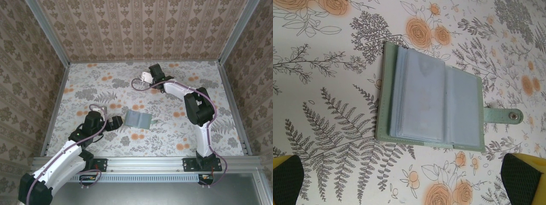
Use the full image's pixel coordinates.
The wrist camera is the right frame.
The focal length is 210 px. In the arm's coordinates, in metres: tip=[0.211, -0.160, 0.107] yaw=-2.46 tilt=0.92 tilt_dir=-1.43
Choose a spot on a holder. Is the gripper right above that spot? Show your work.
Holder: at (430, 101)
Spot straight below the gripper: (336, 159)
Offset right in the picture ≈ 0.096 m
Offset up in the picture ≈ 0.060 m
Picture right, in the arm's axes = (cos(yaw), sin(yaw)) = (cos(-2.46), sin(-2.46)) = (-0.777, -0.630)
Picture up, in the arm's axes = (-sin(yaw), cos(yaw)) = (0.630, -0.777)
Move = offset right × picture right + offset up × picture up = 0.096 × (-0.777, -0.630) + 0.060 × (0.630, -0.777) = (-0.037, -0.107) m
Goal = tip + move = (0.211, -0.160) + (-0.037, -0.107) = (0.174, -0.267) m
Distance to move = √((-0.037)² + (-0.107)²) = 0.113 m
Lined up (within 0.02 m)? 0.113 ≥ 0.02, so no
